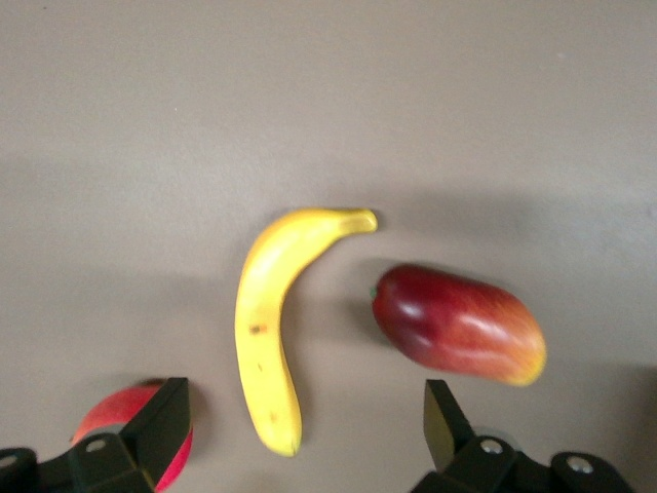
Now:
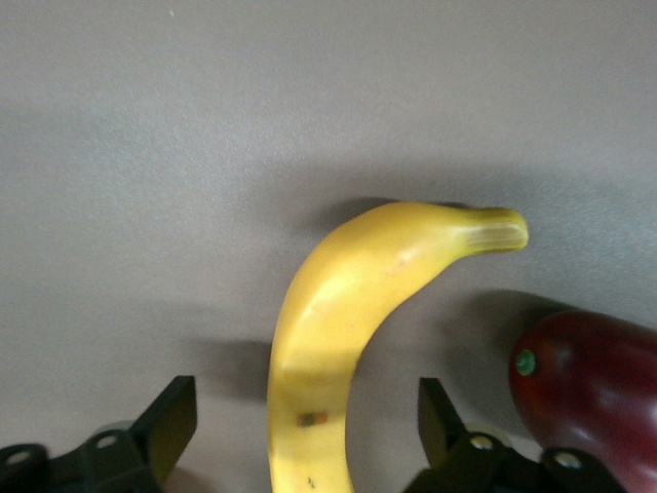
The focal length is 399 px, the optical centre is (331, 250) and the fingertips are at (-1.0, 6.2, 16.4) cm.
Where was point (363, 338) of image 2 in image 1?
[286, 284]
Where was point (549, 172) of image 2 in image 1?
[395, 185]
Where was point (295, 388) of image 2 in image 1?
[247, 312]
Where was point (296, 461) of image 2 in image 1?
[250, 354]
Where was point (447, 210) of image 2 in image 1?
[329, 211]
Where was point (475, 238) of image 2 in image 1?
[345, 226]
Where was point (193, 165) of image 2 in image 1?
[191, 194]
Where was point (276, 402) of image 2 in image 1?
[238, 321]
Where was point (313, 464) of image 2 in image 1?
[260, 356]
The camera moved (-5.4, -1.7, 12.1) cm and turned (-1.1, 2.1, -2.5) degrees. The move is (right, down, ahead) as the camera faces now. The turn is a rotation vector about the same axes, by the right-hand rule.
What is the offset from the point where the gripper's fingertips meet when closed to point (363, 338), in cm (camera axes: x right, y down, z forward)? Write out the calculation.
Same point in image 1: (286, 284)
Lens distortion: small
Corrected for the turn = (286, 284) rotated by (1.1, -2.1, 2.5) degrees = (270, 274)
Parallax in x = 270 − 363 = -93 px
Pixels from centre = 270 − 331 = -61 px
Depth = (focal length × move right − pixels from centre × move ahead) ÷ parallax = (399 × (-5.4) − (-61) × 12.1) ÷ (-93) = (-2154.6 − (-738.1)) ÷ (-93) = -1416.5 ÷ (-93) = 15.2 cm
Right of the camera = (x − centre x) × depth ÷ focal length = (363 − 331) × 15.2 ÷ 399 = 1.2 cm
Down from the camera = (y − centre y) × depth ÷ focal length = (338 − 250) × 15.2 ÷ 399 = 3.4 cm
Offset = (right, down, depth) − fingertips = (1.2, 3.4, 15.2) − (-1.0, 6.2, 16.4) = (2.2, -2.8, -1.2) cm
Between the fingers? no
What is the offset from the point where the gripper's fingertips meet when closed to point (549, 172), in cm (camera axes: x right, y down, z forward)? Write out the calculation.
Same point in image 1: (395, 185)
Lens distortion: small
Corrected for the turn = (395, 185) rotated by (1.1, -2.1, 2.5) degrees = (383, 180)
Parallax in x = 383 − 549 = -166 px
Pixels from centre = 383 − 331 = 52 px
Depth = (focal length × move right − pixels from centre × move ahead) ÷ parallax = (399 × (-5.4) − 52 × 12.1) ÷ (-166) = (-2154.6 − 629.2) ÷ (-166) = -2783.8 ÷ (-166) = 16.8 cm
Right of the camera = (x − centre x) × depth ÷ focal length = (549 − 331) × 16.8 ÷ 399 = 9.2 cm
Down from the camera = (y − centre y) × depth ÷ focal length = (172 − 250) × 16.8 ÷ 399 = -3.3 cm
Offset = (right, down, depth) − fingertips = (9.2, -3.3, 16.8) − (-1.0, 6.2, 16.4) = (10.2, -9.5, 0.4) cm
Between the fingers? no
